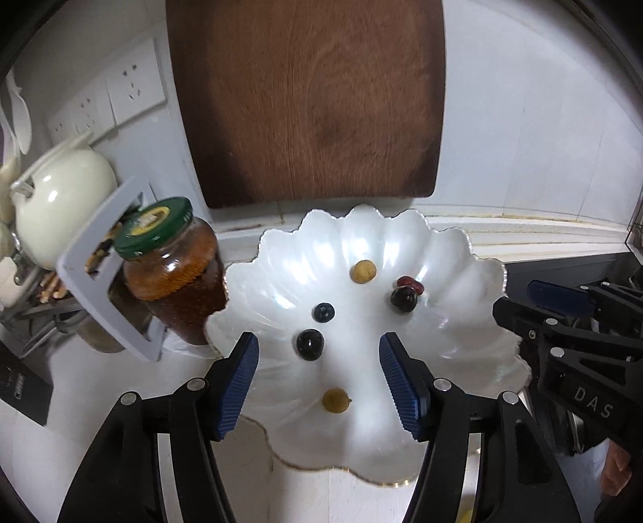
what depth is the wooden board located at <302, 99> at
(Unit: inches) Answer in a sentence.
From the viewpoint of this photo, the wooden board located at <302, 99> is 7.4 in away.
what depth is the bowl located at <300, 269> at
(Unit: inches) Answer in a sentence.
From the viewpoint of this photo, the bowl located at <300, 269> is 11.0 in away.
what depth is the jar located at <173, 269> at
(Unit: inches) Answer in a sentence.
From the viewpoint of this photo, the jar located at <173, 269> is 7.1 in away.
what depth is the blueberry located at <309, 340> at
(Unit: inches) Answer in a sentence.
From the viewpoint of this photo, the blueberry located at <309, 340> is 8.5 in away.
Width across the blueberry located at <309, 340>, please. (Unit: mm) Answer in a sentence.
The real width of the blueberry located at <309, 340> is roughly 25 mm.
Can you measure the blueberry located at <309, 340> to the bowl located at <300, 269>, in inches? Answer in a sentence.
In the real scene, the blueberry located at <309, 340> and the bowl located at <300, 269> are separated by 3.6 in, point to point.
